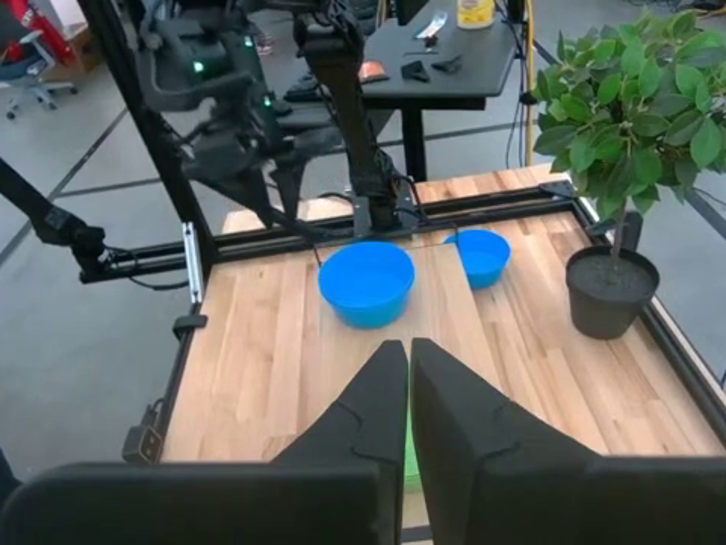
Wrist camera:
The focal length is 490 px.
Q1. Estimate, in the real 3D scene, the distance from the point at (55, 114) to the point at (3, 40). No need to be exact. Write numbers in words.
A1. Seventy-two centimetres

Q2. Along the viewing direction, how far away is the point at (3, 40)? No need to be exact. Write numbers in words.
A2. Four hundred fifteen centimetres

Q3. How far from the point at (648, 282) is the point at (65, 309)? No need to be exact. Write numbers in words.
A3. Two hundred forty centimetres

